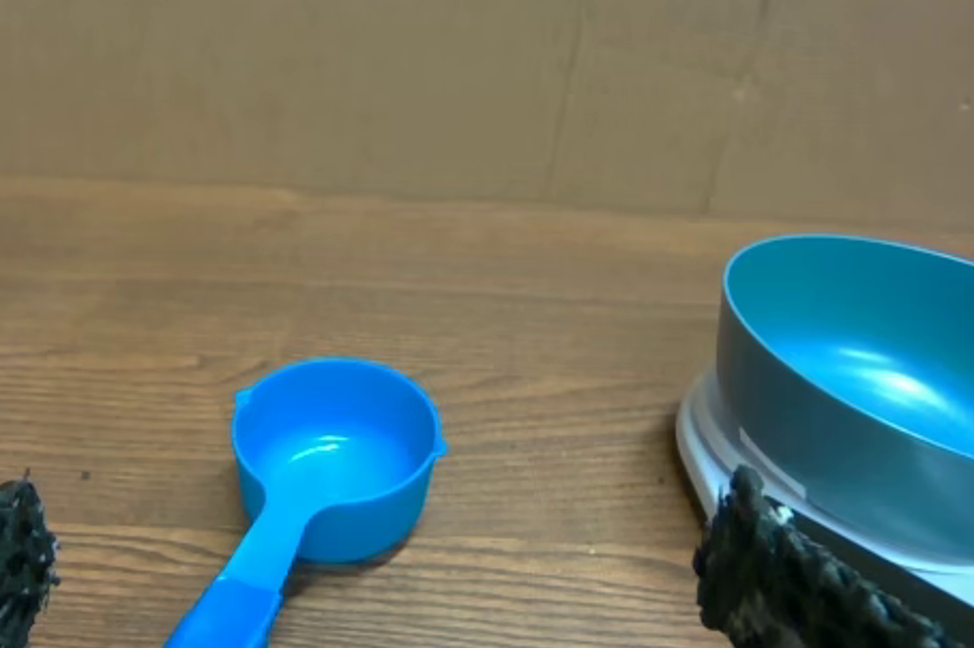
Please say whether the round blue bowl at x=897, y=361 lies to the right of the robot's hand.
Yes

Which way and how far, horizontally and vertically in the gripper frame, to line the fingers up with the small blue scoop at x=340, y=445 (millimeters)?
25 mm to the left, 147 mm down

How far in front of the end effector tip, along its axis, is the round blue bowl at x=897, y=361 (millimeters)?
226 mm

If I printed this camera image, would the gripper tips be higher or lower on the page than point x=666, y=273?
Lower

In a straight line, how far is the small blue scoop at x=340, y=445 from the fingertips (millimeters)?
244 mm

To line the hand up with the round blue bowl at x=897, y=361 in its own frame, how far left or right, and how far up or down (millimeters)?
257 mm to the right, 121 mm down

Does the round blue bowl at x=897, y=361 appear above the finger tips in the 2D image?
Yes

